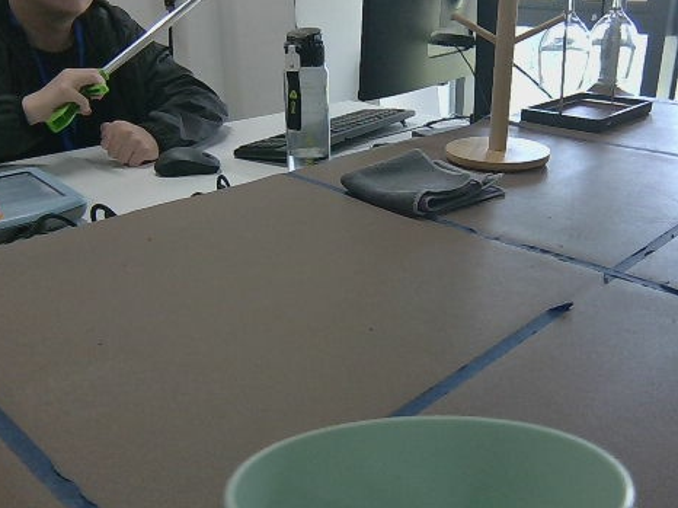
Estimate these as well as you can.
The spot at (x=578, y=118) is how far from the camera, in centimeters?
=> 99.1 cm
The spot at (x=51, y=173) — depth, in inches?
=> 44.4 in
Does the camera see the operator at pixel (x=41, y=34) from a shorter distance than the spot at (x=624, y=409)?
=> no
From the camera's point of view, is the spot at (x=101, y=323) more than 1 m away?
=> no
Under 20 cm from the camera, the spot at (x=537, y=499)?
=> yes
